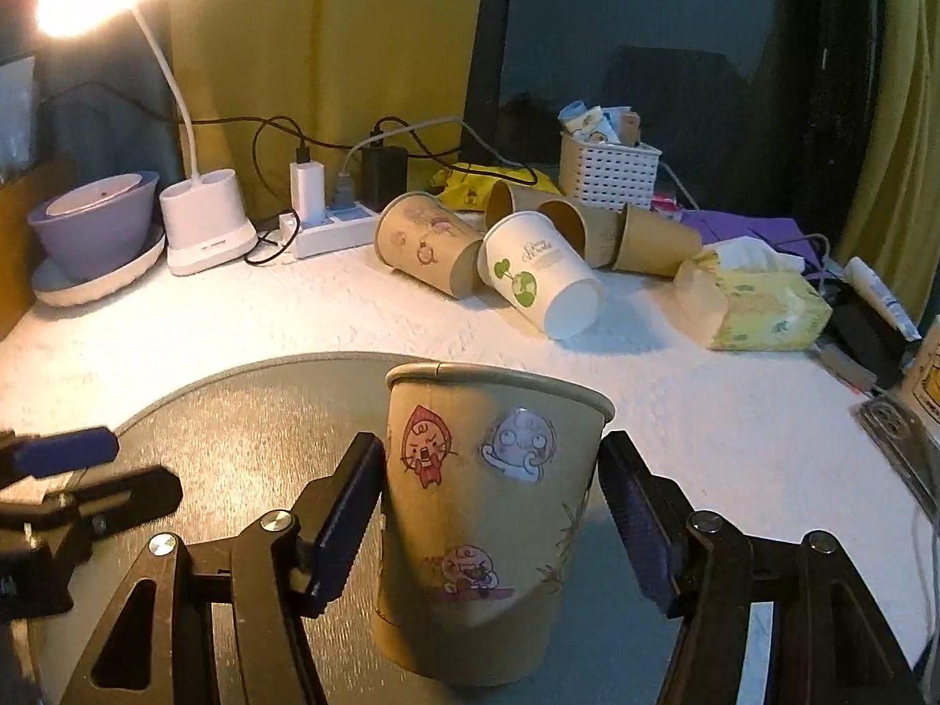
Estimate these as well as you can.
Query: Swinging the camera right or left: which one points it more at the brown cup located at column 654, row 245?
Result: right
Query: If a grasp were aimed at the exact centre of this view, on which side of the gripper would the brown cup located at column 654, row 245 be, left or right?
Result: right
